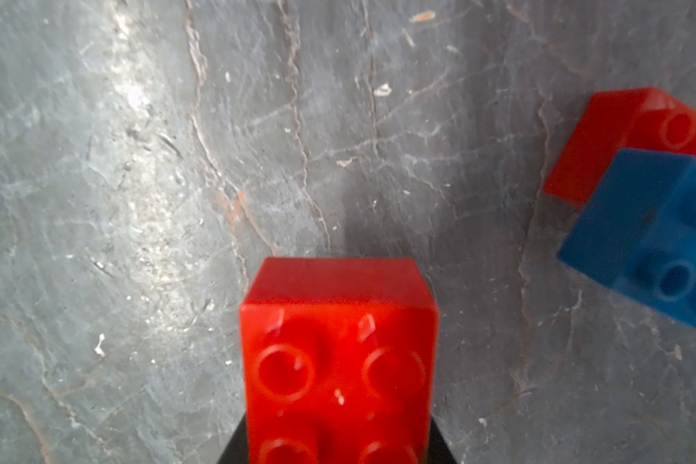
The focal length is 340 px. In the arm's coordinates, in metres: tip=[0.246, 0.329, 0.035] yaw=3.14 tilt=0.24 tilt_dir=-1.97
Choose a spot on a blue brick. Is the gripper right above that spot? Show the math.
Blue brick: pixel (675, 234)
Going straight down, the gripper lands at: (334, 415)
Offset right in the image ≈ 0.076 m
Offset up in the image ≈ 0.052 m
Image right, in the arm's axes = (cos(yaw), sin(yaw)) = (cos(3.14), sin(3.14)) = (-1.000, 0.002)
Image up, in the arm's axes = (-sin(yaw), cos(yaw)) = (-0.002, -1.000)
Move = offset right × image right + offset up × image up = 0.076 × (-1.000, 0.002) + 0.052 × (-0.002, -1.000) = (-0.076, -0.052) m
Target = tip + move = (0.246, 0.329) + (-0.076, -0.052) = (0.170, 0.277) m
Distance to move = √((-0.076)² + (-0.052)²) = 0.092 m
Lined up (within 0.02 m)? 0.092 ≥ 0.02, so no
